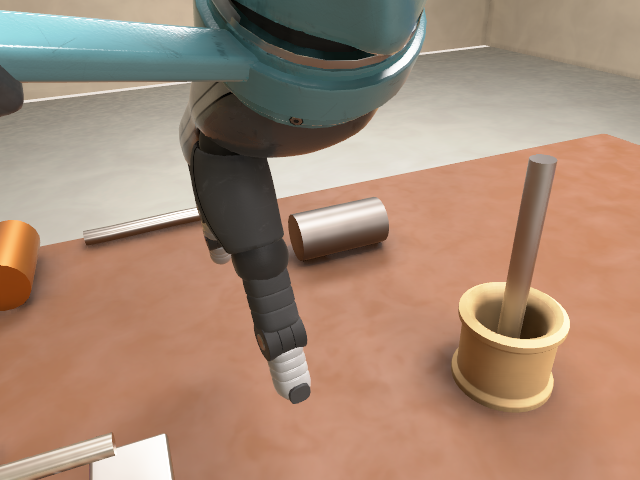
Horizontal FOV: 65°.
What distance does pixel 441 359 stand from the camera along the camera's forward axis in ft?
1.344

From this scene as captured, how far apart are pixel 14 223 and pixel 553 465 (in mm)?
557

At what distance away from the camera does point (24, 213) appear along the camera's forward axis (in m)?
2.374

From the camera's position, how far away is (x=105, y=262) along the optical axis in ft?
1.839

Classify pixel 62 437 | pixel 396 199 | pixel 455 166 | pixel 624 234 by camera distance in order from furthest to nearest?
pixel 455 166 > pixel 396 199 > pixel 624 234 > pixel 62 437

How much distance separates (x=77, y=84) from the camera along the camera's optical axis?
14.460ft

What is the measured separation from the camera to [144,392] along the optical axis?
39.1cm

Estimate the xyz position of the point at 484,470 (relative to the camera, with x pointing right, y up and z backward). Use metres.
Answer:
(0.107, -0.149, -0.322)

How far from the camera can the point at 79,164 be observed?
2912mm

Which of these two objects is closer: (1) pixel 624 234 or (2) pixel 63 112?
(1) pixel 624 234

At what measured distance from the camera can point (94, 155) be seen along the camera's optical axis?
3.036 meters

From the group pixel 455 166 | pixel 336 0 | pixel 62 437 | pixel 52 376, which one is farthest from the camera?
pixel 455 166

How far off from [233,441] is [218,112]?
0.875 ft

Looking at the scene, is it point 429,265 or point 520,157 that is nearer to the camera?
point 429,265

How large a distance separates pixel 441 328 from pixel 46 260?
44.3 cm

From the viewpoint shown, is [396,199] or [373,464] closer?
[373,464]

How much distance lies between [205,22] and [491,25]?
624.2cm

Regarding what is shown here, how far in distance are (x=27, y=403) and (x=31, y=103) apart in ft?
15.085

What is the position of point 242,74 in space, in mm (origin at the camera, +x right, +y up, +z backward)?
(-19, 41, -124)

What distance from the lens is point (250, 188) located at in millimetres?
181

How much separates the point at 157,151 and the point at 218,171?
3.077 meters

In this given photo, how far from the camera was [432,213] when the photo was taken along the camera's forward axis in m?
0.632

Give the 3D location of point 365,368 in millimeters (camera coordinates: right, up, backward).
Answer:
(37, -104, -404)
